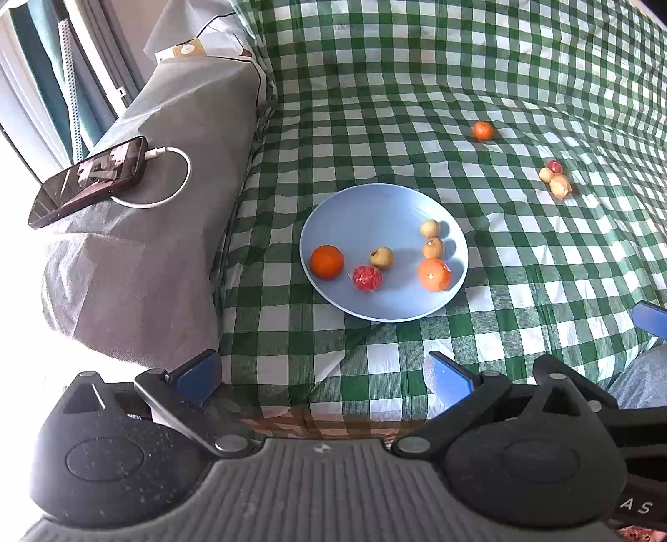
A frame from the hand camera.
(1) Estimate the light blue plate's real width, not how big it looks in the image. Answer in m. Leave out the unit.
Solution: 0.194
(2) Does a 0.044 m opening suffice to grasp the red fruit across its width? Reply YES or NO.
Solution: YES.
(3) Which is farther away in this picture, the light blue plate or the phone?
Solution: light blue plate
(4) Roughly how far is the phone at (90,181) from the loose orange at (482,130) in the actual scene? Answer in m. Leave out the unit.
Solution: 0.577
(5) The grey covered cushion and the red fruit: which is further from the camera?
Solution: red fruit
